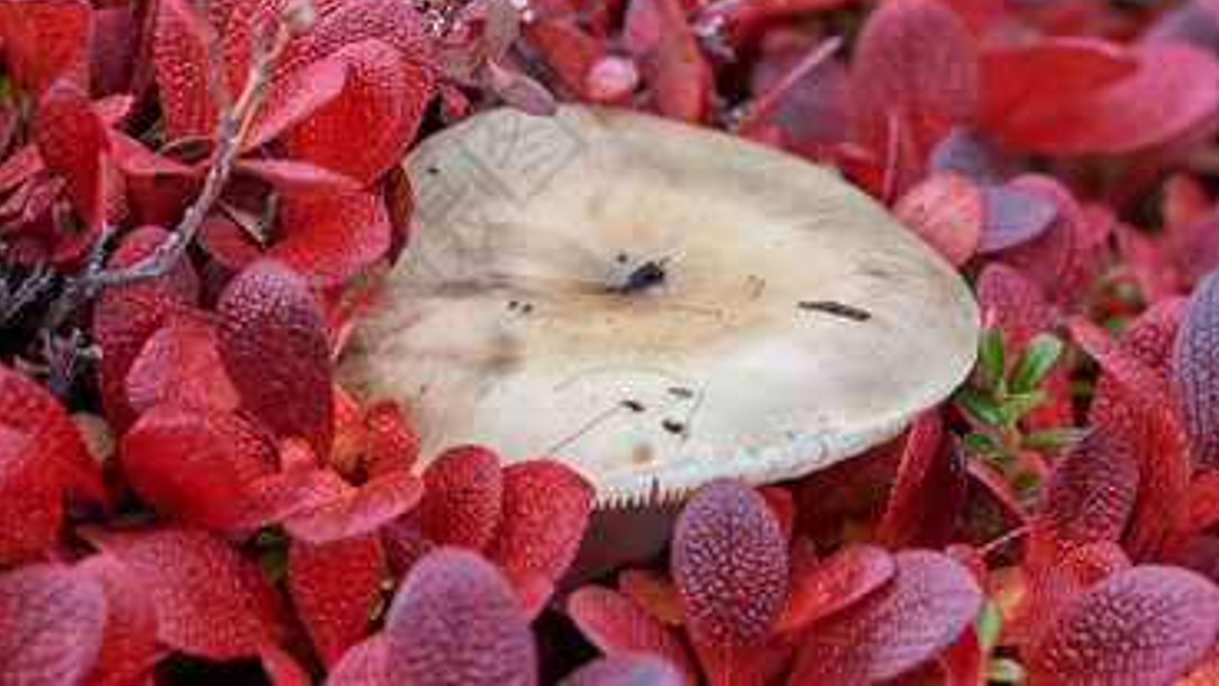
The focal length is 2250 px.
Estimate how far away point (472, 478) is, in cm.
25.2
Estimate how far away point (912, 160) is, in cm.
32.4
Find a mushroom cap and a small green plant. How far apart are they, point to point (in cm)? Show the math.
Mushroom cap: at (650, 306), depth ≈ 27.7 cm
Small green plant: at (1011, 405), depth ≈ 27.8 cm
Offset across the image ≈ 4.6 cm
Depth offset = 27.8 - 27.7 = 0.1 cm
Distance = √(offset across the image² + depth offset²) = √(4.6² + 0.1²) = 4.6 cm
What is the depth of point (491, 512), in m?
0.250
